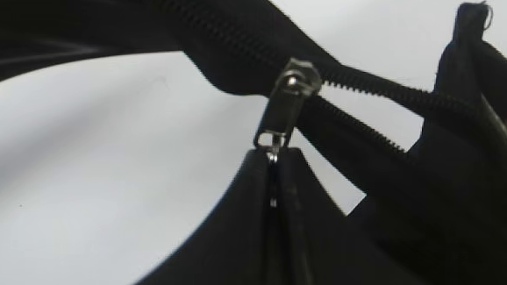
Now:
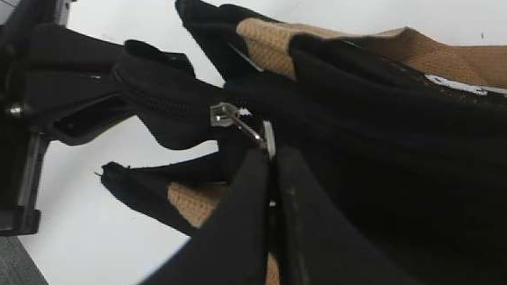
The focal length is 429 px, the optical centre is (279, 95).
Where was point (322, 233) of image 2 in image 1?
on the gripper
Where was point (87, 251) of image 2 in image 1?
[46, 243]
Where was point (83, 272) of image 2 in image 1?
[32, 268]
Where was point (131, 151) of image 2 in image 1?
[151, 142]
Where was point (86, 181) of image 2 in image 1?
[79, 154]
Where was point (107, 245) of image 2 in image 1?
[77, 246]
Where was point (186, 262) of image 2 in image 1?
on the gripper
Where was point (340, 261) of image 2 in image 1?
on the gripper
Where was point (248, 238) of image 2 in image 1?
on the gripper
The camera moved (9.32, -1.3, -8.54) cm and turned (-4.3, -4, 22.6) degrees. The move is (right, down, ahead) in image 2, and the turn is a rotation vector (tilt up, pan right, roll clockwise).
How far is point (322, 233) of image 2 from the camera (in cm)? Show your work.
Match in image 1: it moves with the camera, so can't triangulate
Depth by eye ≈ 7.8 cm
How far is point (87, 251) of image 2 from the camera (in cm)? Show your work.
Match in image 1: (46, 243)
Lens distortion: small
Without the rotation = (46, 243) rotated by (4.3, 4, -22.6) degrees = (152, 272)
Shift in x = 152 − 87 = 65 px
Pixels from centre = 152 − 279 = -127 px
Depth = (focal length × move right − pixels from centre × move ahead) ÷ shift = (429 × 9.32 − (-127) × (-8.54)) ÷ 65 = (3998.28 − 1084.58) ÷ 65 = 2913.7 ÷ 65 = 44.8 cm
